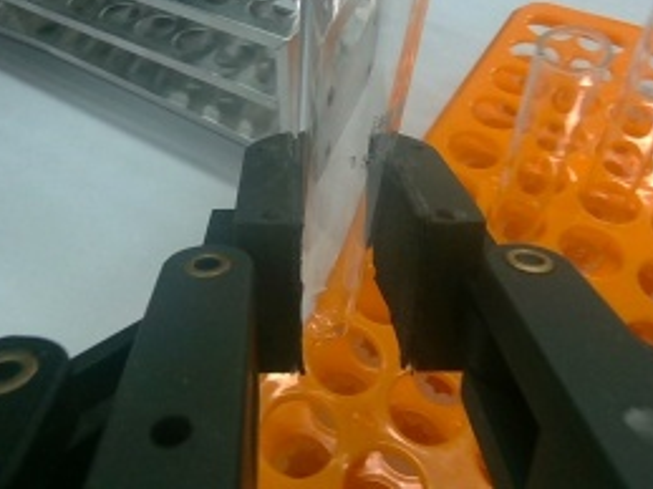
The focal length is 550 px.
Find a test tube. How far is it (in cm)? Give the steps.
Position in the image: (558, 124)
Edge pixels: (515, 127), (593, 148)
Span in the image = sqrt((593 - 515)**2 + (148 - 127)**2) = 81 px
Physical span ~ 2.9 cm
Depth = focal length * physical span / span in the image = 550 * 2.9 / 81 = 19.7 cm
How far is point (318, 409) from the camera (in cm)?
13.4
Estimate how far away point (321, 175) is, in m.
0.090
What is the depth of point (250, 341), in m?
0.062
